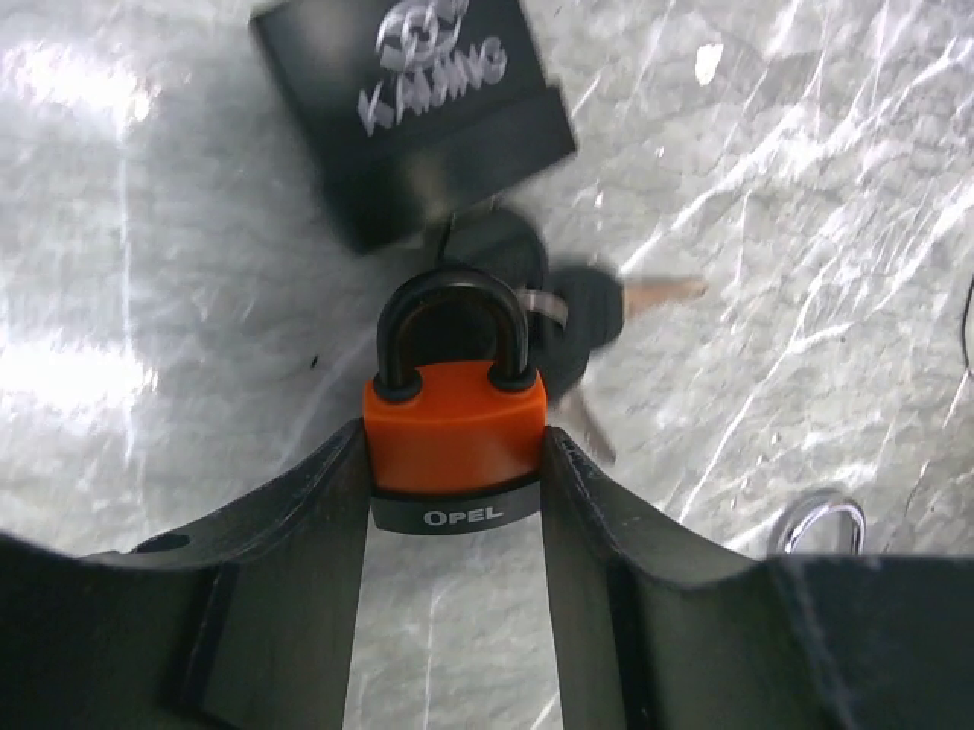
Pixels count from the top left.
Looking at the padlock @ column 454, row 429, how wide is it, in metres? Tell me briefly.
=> It's about 0.04m across.
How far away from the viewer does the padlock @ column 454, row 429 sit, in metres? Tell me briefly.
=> Roughly 0.13m.
